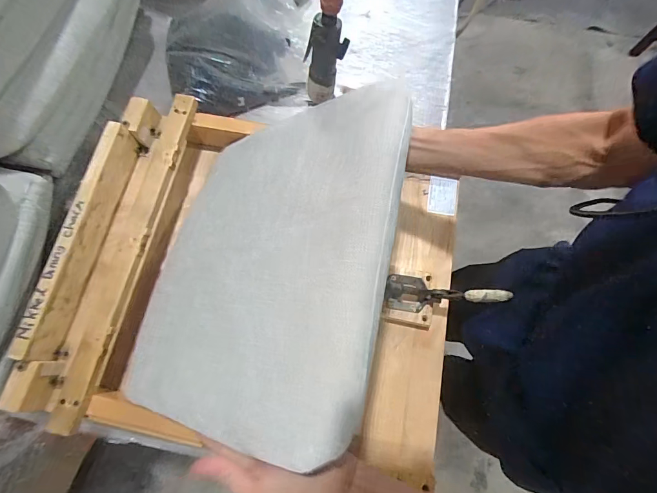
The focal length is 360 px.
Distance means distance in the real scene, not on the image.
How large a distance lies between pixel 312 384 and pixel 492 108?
1.759 metres

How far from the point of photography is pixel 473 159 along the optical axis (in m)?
0.439

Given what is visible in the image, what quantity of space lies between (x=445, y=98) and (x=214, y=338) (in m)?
0.647

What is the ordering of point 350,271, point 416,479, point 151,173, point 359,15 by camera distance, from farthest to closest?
1. point 359,15
2. point 151,173
3. point 416,479
4. point 350,271

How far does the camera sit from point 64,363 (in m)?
0.576

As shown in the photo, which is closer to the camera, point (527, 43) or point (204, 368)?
point (204, 368)

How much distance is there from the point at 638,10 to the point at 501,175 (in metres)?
1.887

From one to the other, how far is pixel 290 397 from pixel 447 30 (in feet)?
2.649

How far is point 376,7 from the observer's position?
2.580 ft

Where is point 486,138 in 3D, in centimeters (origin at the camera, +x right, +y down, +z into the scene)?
(18.6, -12.7, 42.6)

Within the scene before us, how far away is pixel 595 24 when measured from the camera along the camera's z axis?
5.296 feet

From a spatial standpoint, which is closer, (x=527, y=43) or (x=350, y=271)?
(x=350, y=271)

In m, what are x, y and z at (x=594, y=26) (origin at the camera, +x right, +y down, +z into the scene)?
(1.180, -0.974, 1.610)

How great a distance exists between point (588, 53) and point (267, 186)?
6.166 ft

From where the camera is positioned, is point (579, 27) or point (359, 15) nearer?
point (359, 15)

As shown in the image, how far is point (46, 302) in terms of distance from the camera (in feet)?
1.764

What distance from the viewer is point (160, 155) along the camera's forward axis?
0.597 m

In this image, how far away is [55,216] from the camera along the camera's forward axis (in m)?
0.649

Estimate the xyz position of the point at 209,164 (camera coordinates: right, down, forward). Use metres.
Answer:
(-0.211, -0.146, 0.644)

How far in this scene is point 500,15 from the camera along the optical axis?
166.5cm

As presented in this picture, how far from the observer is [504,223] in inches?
54.41

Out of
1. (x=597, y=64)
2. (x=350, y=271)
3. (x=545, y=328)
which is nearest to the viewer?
(x=350, y=271)

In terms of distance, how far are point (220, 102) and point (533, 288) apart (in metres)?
0.619
